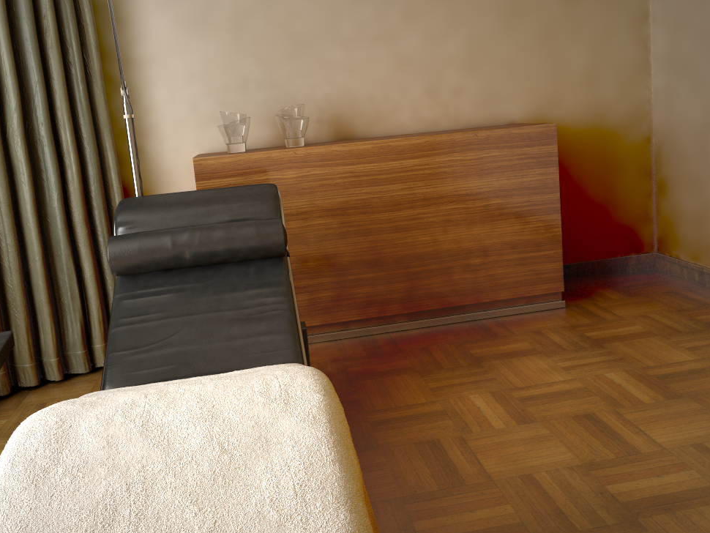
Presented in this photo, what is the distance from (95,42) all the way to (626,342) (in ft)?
8.55

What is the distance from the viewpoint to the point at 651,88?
3495 mm

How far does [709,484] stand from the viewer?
1.73 m

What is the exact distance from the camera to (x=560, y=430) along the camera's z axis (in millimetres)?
2066

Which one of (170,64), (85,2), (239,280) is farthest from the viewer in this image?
(170,64)

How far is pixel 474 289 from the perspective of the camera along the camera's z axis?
309cm

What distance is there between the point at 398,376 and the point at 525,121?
165 centimetres

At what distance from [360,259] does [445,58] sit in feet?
3.84

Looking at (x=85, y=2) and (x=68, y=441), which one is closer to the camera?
(x=68, y=441)

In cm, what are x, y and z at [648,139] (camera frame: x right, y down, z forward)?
(163, -70, 355)

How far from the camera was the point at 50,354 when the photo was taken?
108 inches

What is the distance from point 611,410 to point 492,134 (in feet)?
4.40

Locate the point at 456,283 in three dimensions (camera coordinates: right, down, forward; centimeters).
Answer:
(48, 8, 307)

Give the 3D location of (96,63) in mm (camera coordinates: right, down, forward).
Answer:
(-1146, -896, 2779)

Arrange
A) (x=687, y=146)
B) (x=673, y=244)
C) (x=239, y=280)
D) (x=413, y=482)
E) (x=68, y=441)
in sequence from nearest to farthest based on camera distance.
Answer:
(x=68, y=441) < (x=413, y=482) < (x=239, y=280) < (x=687, y=146) < (x=673, y=244)

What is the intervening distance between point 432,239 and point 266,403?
1.89 metres

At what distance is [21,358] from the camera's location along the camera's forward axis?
8.90 feet

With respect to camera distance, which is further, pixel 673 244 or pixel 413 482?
pixel 673 244

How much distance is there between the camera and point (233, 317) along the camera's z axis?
2006 millimetres

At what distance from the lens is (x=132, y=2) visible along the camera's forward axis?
116 inches

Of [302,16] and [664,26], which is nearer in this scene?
[302,16]

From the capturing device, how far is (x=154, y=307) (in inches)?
80.0

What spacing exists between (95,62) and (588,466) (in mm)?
2483
